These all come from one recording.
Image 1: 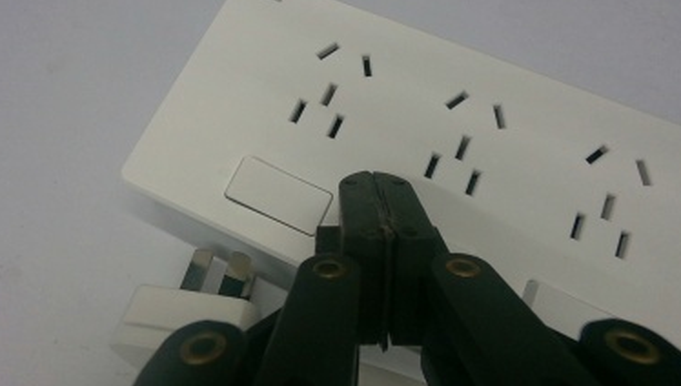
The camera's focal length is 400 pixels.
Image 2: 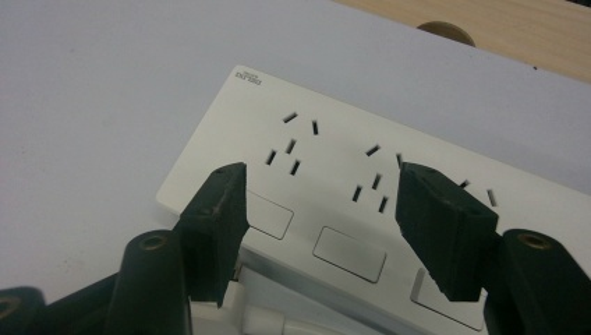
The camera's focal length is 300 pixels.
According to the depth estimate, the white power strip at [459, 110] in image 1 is 121 mm from the camera.
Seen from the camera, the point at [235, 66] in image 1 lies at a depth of 127 mm.
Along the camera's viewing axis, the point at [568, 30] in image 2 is 225 mm out.
